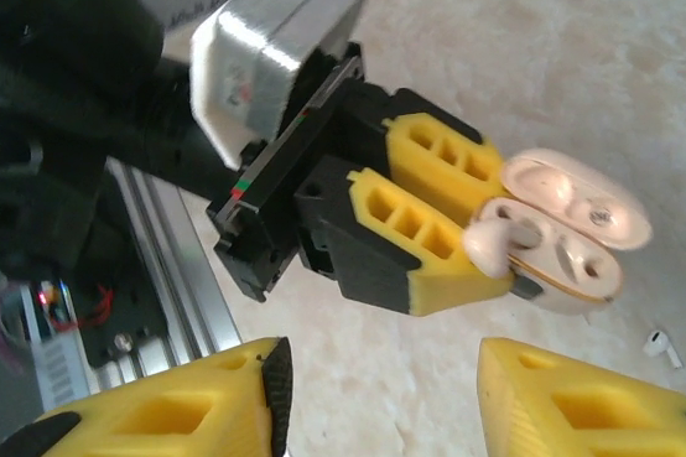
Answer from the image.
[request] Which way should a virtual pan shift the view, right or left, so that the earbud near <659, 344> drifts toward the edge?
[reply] left
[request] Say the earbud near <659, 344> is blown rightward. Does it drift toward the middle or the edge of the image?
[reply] the edge
